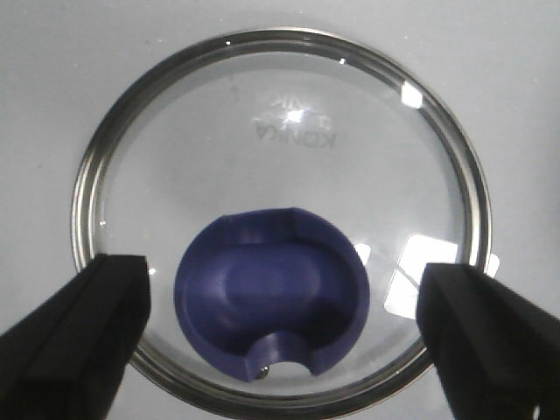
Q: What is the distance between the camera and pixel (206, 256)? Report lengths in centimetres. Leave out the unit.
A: 13.5
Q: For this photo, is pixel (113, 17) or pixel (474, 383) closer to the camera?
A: pixel (474, 383)
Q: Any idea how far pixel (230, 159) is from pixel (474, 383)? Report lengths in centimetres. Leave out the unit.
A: 13.1
